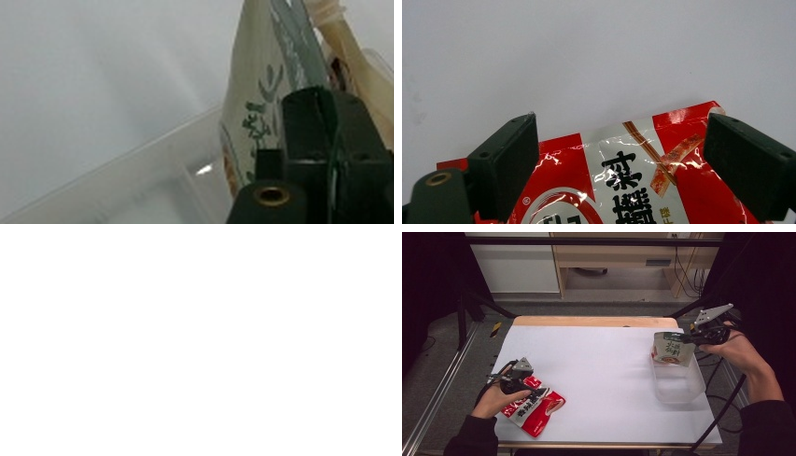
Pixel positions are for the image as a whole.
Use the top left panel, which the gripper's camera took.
Question: What's the distance to the point at (387, 188) from the camera position? No need to be exact.
Answer: About 7 cm.

Question: What's the distance to the point at (193, 23) from the camera position? No need to be exact.
Answer: About 34 cm.

Question: What's the distance to the point at (366, 93) from the camera position? No need to be exact.
Answer: About 15 cm.

Question: What's the distance to the point at (102, 81) from the camera position? No need to be exact.
Answer: About 32 cm.

Question: What's the distance to the point at (178, 174) from the camera position? No need to be exact.
Answer: About 29 cm.

Question: What's the distance to the point at (358, 116) from the camera position? No need to be exact.
Answer: About 9 cm.

